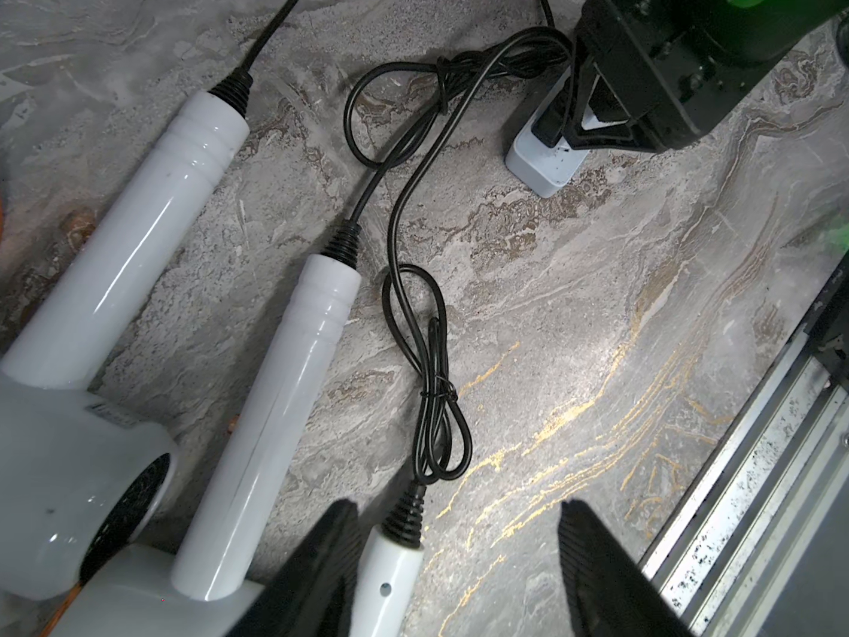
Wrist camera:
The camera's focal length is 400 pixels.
Lining my fingers up with the white handle near (209, 570) takes a sideways move of 12 cm left.
In the wrist camera image, pointing straight at the white handle near (209, 570) requires the gripper to move down.
The depth of the white handle near (209, 570) is 19 cm.
